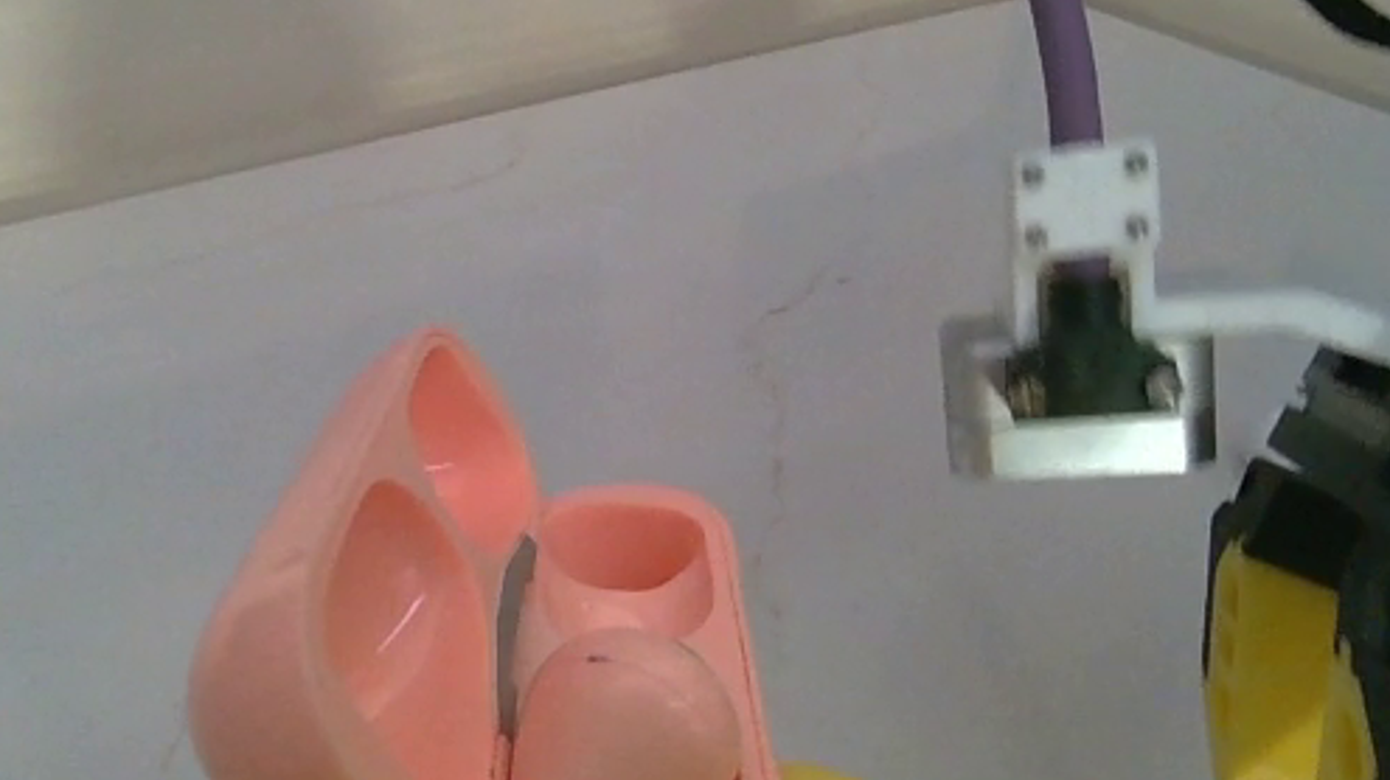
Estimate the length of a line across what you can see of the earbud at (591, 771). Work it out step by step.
Physical size ≈ 1.4 cm
Opposite edges: (512, 771), (737, 771)
Apparent size = 737 - 512 = 225 px
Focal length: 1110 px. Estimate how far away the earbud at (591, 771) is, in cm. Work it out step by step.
Distance = focal length · physical size / apparent size = 1110 · 1.4 / 225 = 6.9 cm
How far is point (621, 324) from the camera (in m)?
0.43
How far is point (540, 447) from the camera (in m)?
0.37
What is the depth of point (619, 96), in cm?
61.3
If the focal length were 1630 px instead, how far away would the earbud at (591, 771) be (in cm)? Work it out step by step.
Distance = focal length · physical size / apparent size = 1630 · 1.4 / 225 = 10.1 cm
